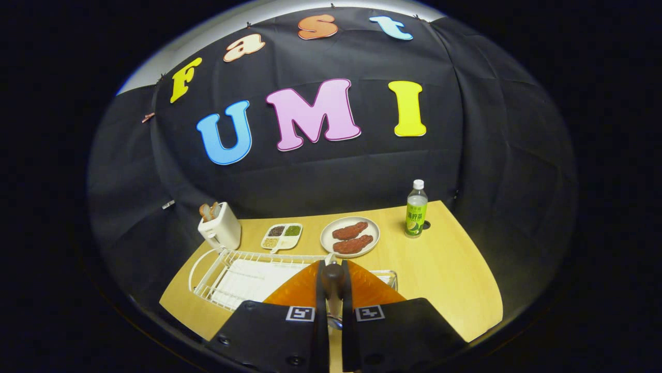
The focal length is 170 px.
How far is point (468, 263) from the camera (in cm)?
31.7
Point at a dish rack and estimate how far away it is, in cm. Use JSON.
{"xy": [244, 275], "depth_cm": 43.2}
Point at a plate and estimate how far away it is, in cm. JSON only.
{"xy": [350, 220], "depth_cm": 60.8}
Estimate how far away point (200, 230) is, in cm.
46.8
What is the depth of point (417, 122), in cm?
60.3
